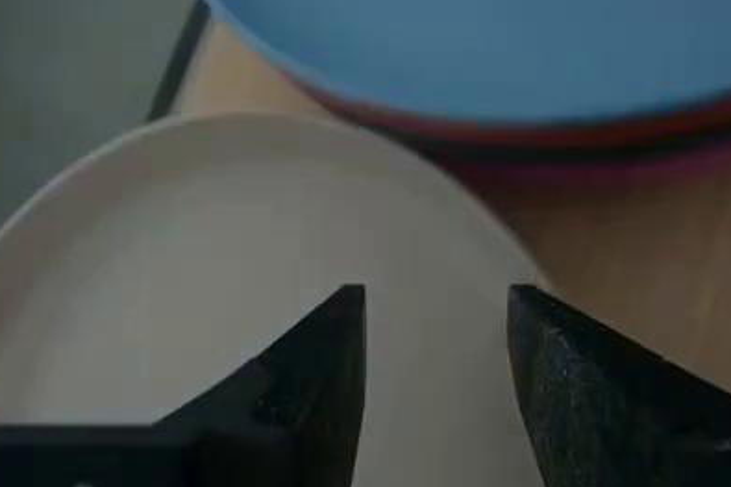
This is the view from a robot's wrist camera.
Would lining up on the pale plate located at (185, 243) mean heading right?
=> nope
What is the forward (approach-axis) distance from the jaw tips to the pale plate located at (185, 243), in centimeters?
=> 4.2 centimeters
